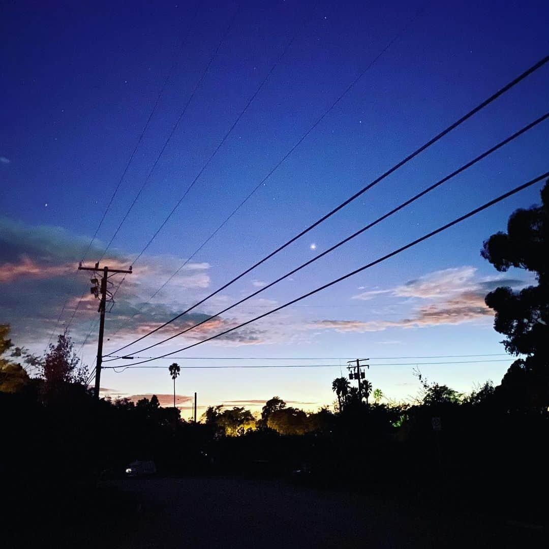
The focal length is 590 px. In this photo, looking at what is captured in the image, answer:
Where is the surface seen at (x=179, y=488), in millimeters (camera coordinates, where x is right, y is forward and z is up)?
(-5788, 35750, -13051)

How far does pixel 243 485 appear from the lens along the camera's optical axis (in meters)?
39.0

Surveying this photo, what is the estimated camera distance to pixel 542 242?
92.3 feet

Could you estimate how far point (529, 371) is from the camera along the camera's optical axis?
2914 centimetres

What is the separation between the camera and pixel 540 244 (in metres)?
28.2

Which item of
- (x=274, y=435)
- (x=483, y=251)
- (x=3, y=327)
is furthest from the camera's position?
(x=274, y=435)

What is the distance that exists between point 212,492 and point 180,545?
65.4ft

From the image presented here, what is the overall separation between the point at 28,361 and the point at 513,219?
3383cm

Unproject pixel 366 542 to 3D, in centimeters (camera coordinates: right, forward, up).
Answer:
(199, 1262, -578)

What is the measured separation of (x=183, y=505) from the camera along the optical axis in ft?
77.7

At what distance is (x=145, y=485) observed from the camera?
40.1 metres

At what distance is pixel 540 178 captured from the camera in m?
10.2

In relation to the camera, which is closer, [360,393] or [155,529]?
[155,529]

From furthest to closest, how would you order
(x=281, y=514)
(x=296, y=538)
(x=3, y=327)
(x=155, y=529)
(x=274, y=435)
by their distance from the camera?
(x=274, y=435) > (x=3, y=327) > (x=281, y=514) > (x=155, y=529) > (x=296, y=538)

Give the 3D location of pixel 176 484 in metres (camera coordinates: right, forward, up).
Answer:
(-6.82, 40.81, -14.62)

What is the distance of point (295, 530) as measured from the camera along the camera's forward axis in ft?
49.1

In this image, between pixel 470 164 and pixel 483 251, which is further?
pixel 483 251

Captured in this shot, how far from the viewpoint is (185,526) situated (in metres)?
16.4

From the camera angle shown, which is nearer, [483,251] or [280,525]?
[280,525]

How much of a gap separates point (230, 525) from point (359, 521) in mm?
3680

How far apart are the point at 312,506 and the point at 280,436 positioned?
35647mm

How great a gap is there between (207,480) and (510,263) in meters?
30.7

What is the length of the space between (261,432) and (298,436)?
635 centimetres
